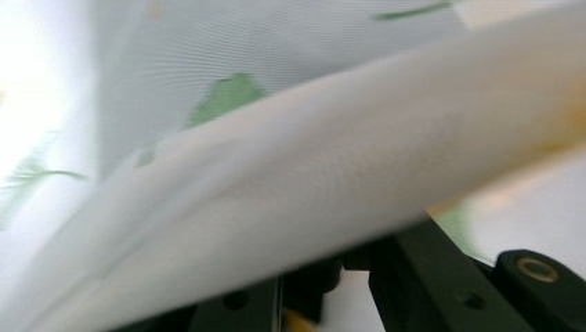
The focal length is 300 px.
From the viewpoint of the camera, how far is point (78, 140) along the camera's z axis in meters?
0.16

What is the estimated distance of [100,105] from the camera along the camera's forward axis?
17.1 centimetres

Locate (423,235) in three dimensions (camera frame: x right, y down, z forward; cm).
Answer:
(2.7, 1.4, 6.2)

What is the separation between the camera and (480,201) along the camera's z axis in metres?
0.12

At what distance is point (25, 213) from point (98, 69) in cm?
8.9

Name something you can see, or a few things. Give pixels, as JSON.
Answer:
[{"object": "cloth", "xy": [332, 172]}]

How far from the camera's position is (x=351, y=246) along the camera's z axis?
77 millimetres

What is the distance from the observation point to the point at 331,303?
115mm

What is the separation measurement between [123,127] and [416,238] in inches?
6.37

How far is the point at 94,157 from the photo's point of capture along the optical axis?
0.16 metres

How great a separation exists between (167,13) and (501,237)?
0.22 meters

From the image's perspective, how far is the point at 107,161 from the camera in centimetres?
15.6

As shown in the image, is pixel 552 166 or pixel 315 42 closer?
pixel 552 166

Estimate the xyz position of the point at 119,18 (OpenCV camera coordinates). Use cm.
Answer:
(-11.0, -9.4, 18.9)

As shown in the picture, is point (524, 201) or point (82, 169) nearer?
point (524, 201)

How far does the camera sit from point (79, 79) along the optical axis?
179 mm

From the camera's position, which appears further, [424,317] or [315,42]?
[315,42]
